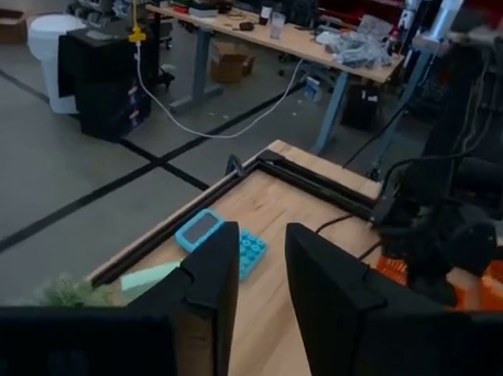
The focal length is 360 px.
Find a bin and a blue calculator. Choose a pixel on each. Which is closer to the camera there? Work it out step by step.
Bin: at (51, 25), depth ≈ 241.7 cm
Blue calculator: at (203, 225), depth ≈ 70.4 cm
Compare the depths: 70.4 < 241.7
Closer: blue calculator
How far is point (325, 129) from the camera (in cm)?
274.8
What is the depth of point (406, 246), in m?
0.56
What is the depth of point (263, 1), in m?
2.83
